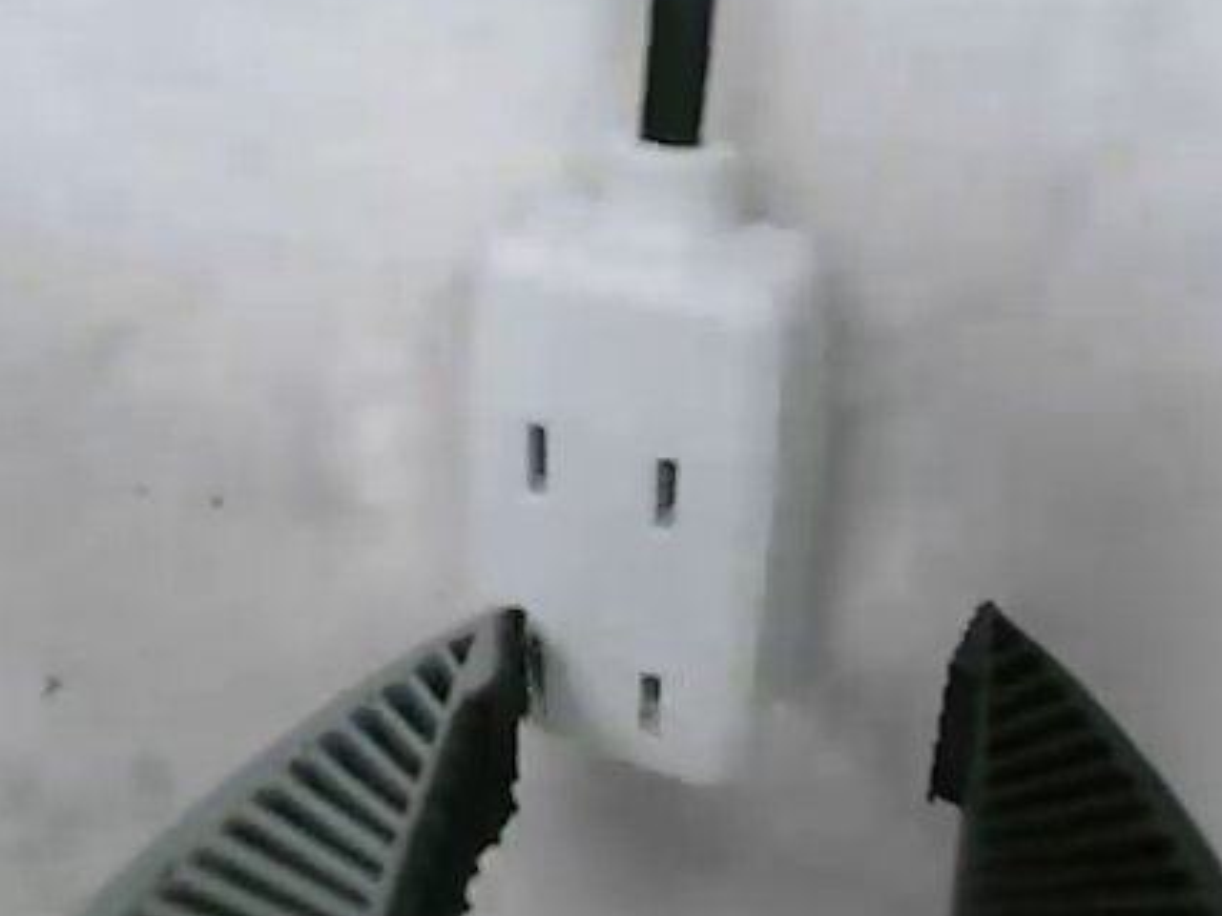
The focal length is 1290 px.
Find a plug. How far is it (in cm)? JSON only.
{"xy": [651, 327], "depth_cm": 10.5}
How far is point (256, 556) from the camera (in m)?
0.131
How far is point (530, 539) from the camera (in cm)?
11.6
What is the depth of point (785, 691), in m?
0.135
